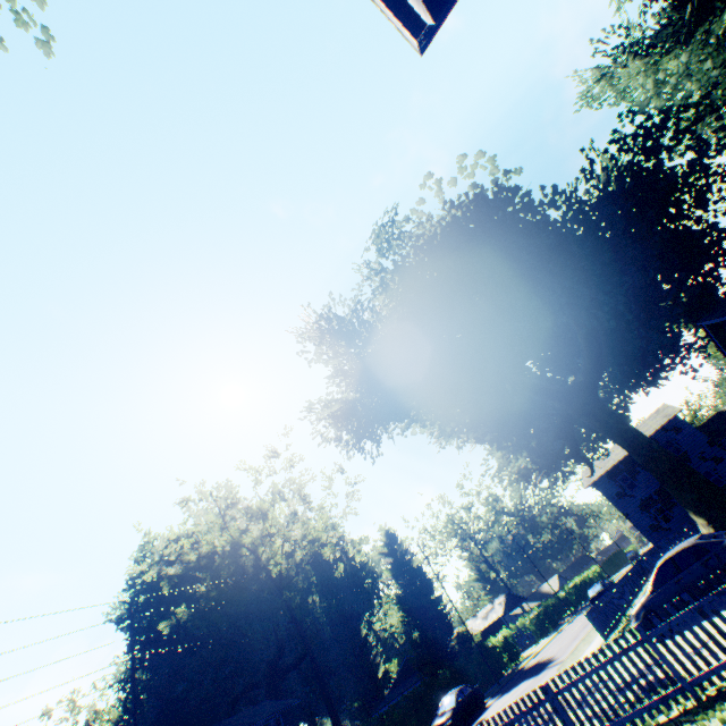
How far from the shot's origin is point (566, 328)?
85.7 feet

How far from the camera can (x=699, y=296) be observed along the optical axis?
21547mm

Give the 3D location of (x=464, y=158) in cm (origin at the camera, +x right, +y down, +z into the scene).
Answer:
(714, -1440, 2553)

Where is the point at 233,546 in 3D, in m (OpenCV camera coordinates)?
(-10.52, 14.84, 29.41)

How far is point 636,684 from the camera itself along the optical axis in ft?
24.0

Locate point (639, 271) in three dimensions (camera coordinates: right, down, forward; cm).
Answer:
(1471, -486, 1933)

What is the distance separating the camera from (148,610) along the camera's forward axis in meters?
51.6

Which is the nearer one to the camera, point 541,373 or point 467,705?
point 467,705

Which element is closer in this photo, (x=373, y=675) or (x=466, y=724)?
(x=466, y=724)

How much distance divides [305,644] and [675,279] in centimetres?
3571

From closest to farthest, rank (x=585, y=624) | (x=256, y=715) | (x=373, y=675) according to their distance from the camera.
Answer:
(x=585, y=624), (x=256, y=715), (x=373, y=675)

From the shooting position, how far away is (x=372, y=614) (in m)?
60.6

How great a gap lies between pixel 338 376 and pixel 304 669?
5191cm

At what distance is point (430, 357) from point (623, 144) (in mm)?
15559

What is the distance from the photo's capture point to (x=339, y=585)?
53.1 meters

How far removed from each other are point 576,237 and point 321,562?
54749 millimetres

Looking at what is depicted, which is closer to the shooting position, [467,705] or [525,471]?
[467,705]

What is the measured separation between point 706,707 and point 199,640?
6015cm

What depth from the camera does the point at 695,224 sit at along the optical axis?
20.5m

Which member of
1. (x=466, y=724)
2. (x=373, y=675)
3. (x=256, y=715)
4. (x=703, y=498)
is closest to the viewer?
(x=703, y=498)

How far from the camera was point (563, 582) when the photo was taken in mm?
79375

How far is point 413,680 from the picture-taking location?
45.1 m

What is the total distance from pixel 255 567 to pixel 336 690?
50437mm
